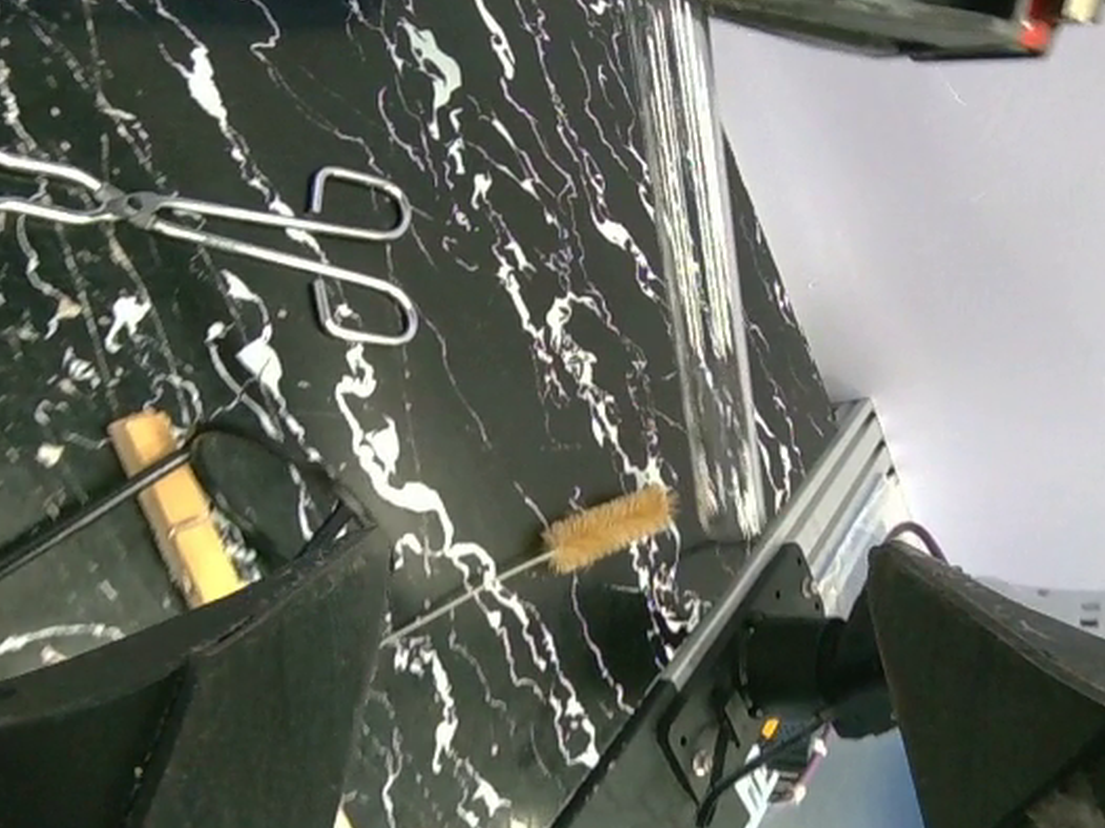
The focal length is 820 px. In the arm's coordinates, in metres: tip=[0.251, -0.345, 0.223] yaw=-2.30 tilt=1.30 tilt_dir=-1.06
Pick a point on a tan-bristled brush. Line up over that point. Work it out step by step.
Tan-bristled brush: pixel (603, 530)
Going straight down, the gripper lands at: (161, 614)
Gap right in the picture: about 0.199 m
Gap up in the picture: about 0.059 m
Picture right, in the arm's axes = (cos(yaw), sin(yaw)) = (cos(-2.30), sin(-2.30)) = (-0.666, -0.746)
Picture up, in the arm's axes = (-sin(yaw), cos(yaw)) = (0.746, -0.666)
Move = gap right * picture right + gap up * picture up = 0.199 * (-0.666, -0.746) + 0.059 * (0.746, -0.666) = (-0.089, -0.188) m
Target = tip + move = (0.251, -0.345) + (-0.089, -0.188) = (0.162, -0.533) m
Distance to move = sqrt((-0.089)^2 + (-0.188)^2) = 0.208 m
Lined up before the move (within 0.02 m)? 0.208 >= 0.02, so no
